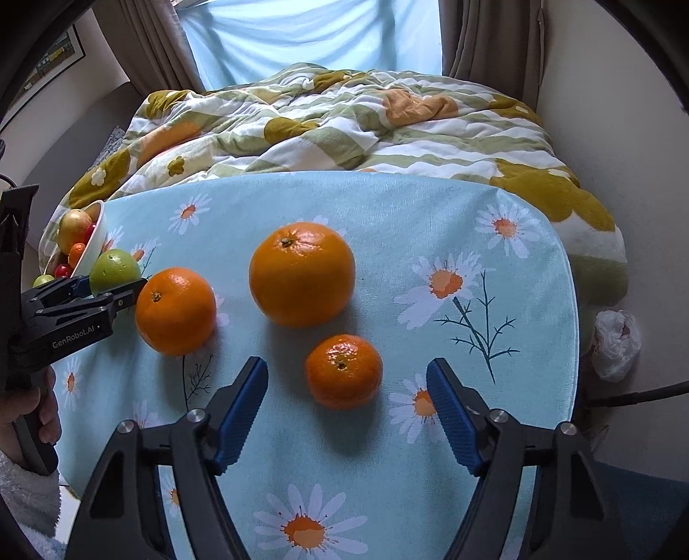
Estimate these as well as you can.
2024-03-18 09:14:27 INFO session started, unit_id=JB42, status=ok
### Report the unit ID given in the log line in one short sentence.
The unit ID is JB42.

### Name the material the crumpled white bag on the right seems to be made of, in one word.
Plastic

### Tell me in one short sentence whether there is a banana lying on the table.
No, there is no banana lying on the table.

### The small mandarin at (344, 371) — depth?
The camera's distance to the small mandarin at (344, 371) comes out to 4.4 inches.

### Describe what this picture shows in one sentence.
Orange citrus fruits sit on a light blue daisy-patterned tablecloth between gripper jaws, with a hand-held gripper and a bowl of fruit on the left and a bed with a floral cover behind.

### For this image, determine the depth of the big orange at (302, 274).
The big orange at (302, 274) appears at a camera distance of 4.7 inches.

